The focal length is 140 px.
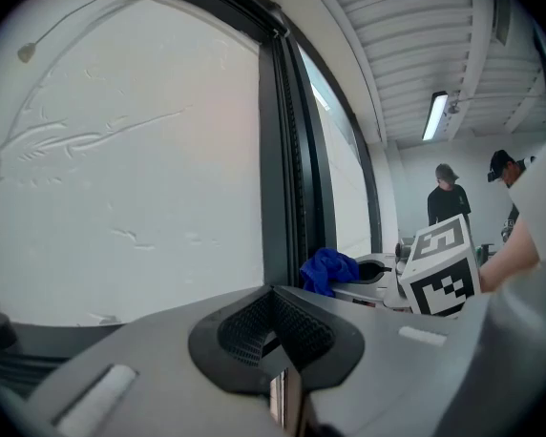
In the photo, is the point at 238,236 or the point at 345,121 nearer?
the point at 238,236

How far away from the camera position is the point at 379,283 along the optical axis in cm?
13.8

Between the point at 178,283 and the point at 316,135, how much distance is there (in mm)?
338

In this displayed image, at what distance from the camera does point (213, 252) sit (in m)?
0.187

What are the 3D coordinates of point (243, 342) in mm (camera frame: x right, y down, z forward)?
(-17, 76, 71)

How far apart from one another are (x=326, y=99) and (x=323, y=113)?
2.923 feet

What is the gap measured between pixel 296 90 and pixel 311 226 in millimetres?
292

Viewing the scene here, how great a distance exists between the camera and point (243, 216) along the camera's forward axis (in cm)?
23.2

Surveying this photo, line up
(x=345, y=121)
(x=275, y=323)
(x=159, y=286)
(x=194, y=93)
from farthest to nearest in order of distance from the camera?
(x=345, y=121) → (x=194, y=93) → (x=159, y=286) → (x=275, y=323)

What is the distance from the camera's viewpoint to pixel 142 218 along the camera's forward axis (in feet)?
0.414

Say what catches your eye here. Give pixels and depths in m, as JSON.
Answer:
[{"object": "cloth", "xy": [326, 269], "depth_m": 0.182}]

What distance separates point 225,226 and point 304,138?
7.95 inches

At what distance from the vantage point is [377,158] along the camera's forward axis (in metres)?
2.320

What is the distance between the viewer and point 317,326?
0.063m

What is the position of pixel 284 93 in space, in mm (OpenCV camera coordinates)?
(26, -257, 244)

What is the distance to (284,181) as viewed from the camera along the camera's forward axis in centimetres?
23.0

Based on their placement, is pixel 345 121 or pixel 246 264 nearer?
pixel 246 264

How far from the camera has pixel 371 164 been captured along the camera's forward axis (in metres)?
2.327
